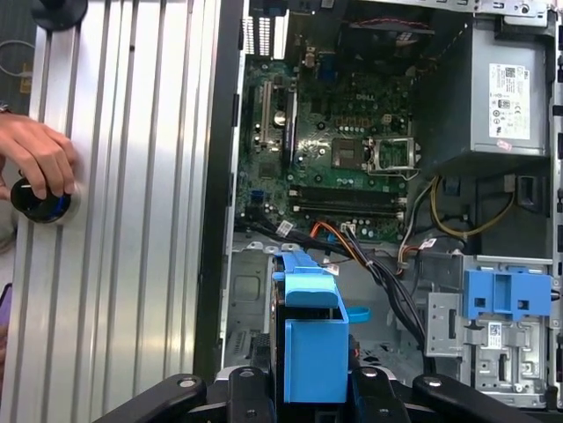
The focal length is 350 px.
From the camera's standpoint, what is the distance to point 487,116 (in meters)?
0.352

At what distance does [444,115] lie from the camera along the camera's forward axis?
407mm

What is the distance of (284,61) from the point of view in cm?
49.0

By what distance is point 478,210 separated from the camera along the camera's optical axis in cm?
49.2

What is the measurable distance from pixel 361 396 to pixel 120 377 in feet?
1.564

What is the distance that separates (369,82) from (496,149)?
0.211 m

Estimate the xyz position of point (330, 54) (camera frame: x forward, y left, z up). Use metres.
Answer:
(0.452, -0.066, 0.209)

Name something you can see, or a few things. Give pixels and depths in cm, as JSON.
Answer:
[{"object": "ribbed aluminium bench", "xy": [133, 221], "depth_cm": 48.8}, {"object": "round knob", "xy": [40, 201], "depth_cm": 43.8}]

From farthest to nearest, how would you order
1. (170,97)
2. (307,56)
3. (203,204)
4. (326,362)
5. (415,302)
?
1. (170,97)
2. (307,56)
3. (415,302)
4. (203,204)
5. (326,362)

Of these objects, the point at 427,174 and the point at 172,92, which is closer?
the point at 427,174

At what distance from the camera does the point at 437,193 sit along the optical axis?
49.8 cm

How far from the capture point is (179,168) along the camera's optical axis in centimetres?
49.6

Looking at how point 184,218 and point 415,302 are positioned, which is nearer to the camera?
point 415,302

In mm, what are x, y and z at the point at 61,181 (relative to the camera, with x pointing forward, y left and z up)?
(445, 281, 44)

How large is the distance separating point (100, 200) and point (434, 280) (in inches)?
17.60

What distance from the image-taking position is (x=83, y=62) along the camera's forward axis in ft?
1.647

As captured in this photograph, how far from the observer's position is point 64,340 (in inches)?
18.60

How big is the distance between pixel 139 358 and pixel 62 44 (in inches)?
18.23
